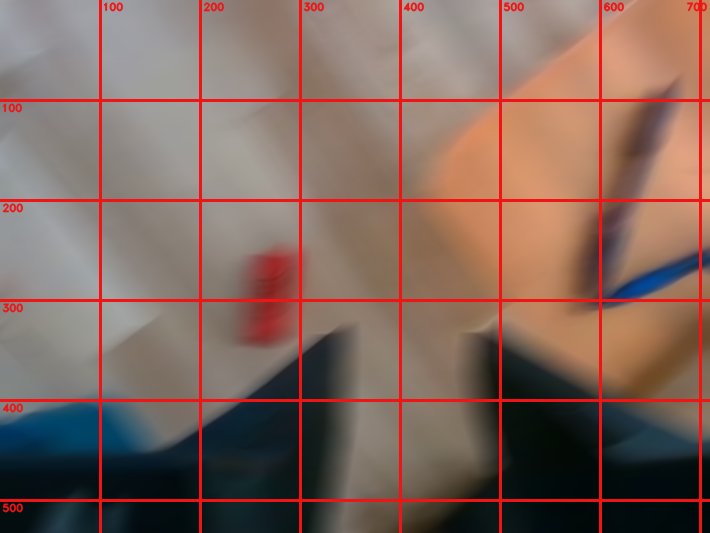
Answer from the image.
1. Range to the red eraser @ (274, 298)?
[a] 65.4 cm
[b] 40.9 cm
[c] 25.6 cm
c
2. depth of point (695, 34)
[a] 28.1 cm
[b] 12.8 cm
a
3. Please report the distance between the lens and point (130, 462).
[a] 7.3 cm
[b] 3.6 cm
b
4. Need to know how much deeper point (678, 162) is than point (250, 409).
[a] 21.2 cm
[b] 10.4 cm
a
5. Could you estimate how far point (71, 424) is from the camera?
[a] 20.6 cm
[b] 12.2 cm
a
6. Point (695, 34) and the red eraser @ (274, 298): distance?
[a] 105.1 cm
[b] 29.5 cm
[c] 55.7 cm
b
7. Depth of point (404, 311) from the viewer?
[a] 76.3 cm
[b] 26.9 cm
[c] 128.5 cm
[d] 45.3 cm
b
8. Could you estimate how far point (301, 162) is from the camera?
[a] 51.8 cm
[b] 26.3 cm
b
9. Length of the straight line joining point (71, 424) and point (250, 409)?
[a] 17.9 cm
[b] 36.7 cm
a
